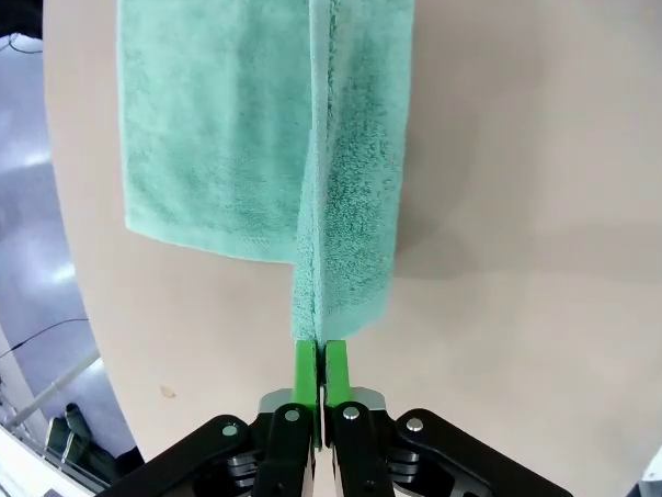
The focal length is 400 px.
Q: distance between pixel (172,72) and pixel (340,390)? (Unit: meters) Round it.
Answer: It comes to 0.24 meters.
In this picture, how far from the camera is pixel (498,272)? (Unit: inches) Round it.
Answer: 9 inches, roughly.
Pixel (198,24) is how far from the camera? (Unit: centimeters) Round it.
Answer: 23 centimeters, roughly.
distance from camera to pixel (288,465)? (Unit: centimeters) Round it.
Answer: Depth: 8 centimeters.
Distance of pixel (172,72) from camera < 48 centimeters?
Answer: Yes
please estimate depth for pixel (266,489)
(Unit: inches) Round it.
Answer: About 3 inches from the camera.
